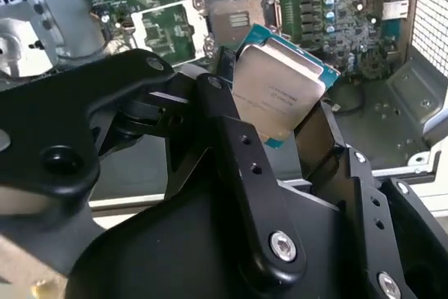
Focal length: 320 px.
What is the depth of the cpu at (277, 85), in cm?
14.6
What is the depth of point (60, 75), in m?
0.078
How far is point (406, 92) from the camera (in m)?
0.287
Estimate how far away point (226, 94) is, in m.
0.109
